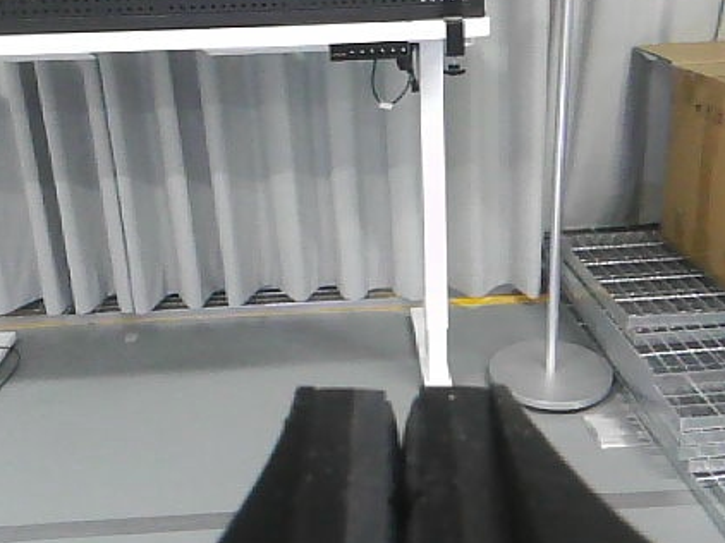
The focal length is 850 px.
1. Say the depth of the surface at (530, 66). Give it in m. Digits only.
2.04
2. What distance is the surface at (531, 86) from the camera at? Give it in m. Digits only.
2.06
3. Tell me which of the surface at (481, 478) and the surface at (86, 248) is more distant from the lens.
surface at (86, 248)
